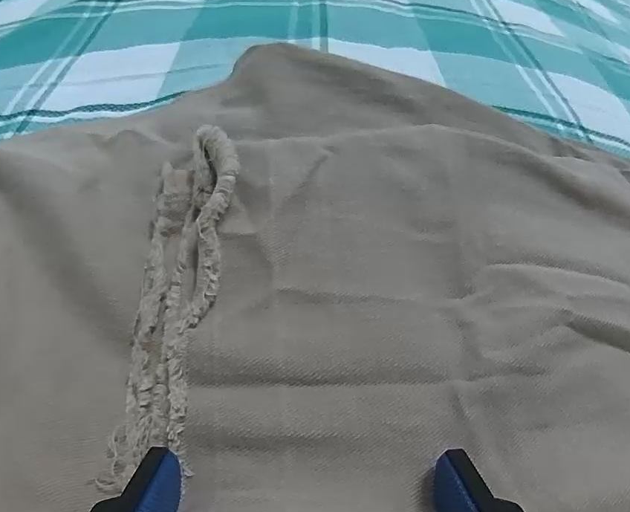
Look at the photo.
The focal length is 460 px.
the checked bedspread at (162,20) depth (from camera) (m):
0.31
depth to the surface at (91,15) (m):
0.32
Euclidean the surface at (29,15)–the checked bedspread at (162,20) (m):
0.16
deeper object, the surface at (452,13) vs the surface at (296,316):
surface at (452,13)
